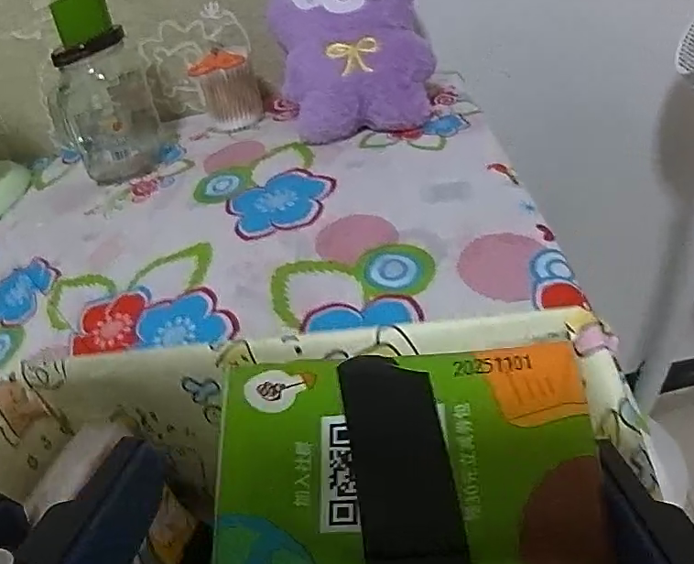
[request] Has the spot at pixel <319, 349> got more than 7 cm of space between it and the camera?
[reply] yes
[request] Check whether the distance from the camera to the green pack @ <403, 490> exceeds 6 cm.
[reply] yes
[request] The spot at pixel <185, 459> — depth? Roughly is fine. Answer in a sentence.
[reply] Along the camera's viewing axis, the spot at pixel <185, 459> is 19 cm out.
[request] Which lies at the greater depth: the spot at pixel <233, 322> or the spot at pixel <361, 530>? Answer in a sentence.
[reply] Of the spot at pixel <233, 322> and the spot at pixel <361, 530>, the one sitting further away is the spot at pixel <233, 322>.
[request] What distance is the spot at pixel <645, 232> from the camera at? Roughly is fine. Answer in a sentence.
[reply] The range from the camera to the spot at pixel <645, 232> is 75 cm.
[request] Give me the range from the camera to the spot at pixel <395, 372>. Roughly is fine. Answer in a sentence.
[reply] The image puts the spot at pixel <395, 372> at a depth of 11 cm.
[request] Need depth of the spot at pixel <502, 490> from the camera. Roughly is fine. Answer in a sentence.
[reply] The spot at pixel <502, 490> has a depth from the camera of 9 cm.
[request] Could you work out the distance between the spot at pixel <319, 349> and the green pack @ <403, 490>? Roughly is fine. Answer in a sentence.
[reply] The distance of the spot at pixel <319, 349> from the green pack @ <403, 490> is about 7 cm.
